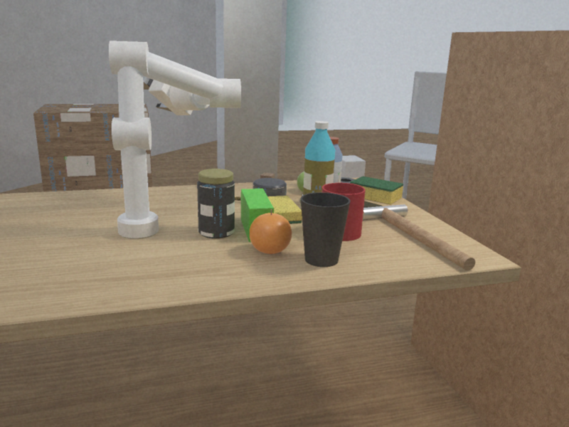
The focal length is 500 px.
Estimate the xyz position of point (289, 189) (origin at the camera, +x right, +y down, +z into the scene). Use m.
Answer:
(0.014, -0.063, 1.307)

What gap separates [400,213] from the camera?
1.11 metres

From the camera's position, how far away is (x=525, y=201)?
1171 mm

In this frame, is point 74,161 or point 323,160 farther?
point 74,161

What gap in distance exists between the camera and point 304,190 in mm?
1139

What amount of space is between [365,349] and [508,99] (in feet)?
3.01

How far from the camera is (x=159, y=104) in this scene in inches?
47.60

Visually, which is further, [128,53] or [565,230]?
[565,230]

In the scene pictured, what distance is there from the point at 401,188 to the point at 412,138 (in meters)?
1.68

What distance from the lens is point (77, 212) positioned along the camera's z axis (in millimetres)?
1084

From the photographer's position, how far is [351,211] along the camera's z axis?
3.141 feet

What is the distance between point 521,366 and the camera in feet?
4.00

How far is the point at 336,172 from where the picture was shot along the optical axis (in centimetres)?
126.6

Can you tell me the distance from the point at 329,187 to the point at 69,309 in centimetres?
54.1

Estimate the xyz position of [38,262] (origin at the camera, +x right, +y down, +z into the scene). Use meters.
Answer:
(-0.415, 0.082, 0.840)

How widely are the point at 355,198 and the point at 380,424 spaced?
0.73m

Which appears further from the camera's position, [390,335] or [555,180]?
[390,335]
